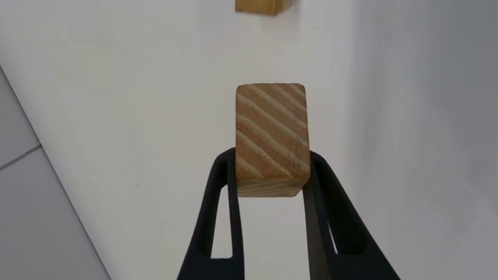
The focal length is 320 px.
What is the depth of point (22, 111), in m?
0.435
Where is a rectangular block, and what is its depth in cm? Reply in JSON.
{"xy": [272, 134], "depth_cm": 10.9}
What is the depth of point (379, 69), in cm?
25.0
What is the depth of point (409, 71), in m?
0.243
